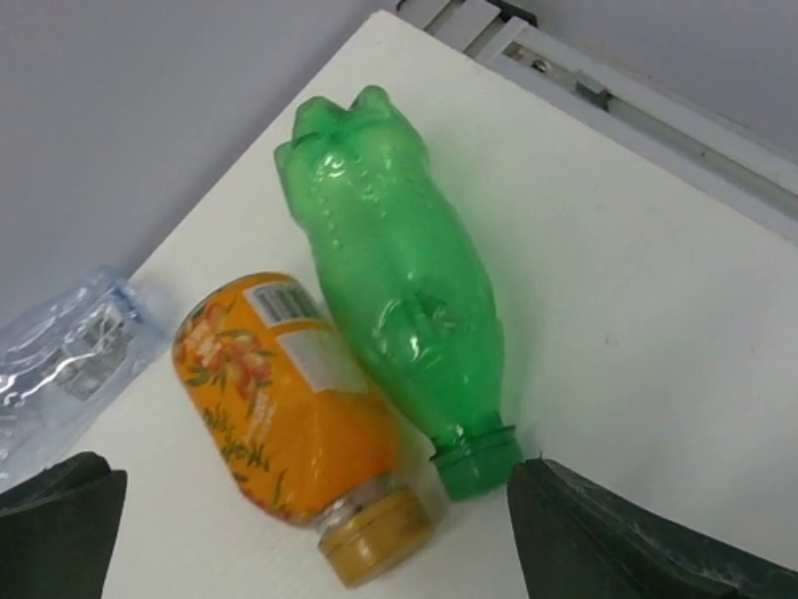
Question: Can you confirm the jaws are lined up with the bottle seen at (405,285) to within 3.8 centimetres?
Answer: no

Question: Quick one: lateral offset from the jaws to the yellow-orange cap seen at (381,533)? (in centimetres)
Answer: right by 2.2 centimetres

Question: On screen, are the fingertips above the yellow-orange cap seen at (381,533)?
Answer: yes

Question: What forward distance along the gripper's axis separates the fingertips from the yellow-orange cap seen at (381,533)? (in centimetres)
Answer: 3.3 centimetres

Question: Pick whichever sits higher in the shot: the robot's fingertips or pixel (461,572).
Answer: the robot's fingertips

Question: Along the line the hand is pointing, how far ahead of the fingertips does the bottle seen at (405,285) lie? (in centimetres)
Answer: 10.4 centimetres

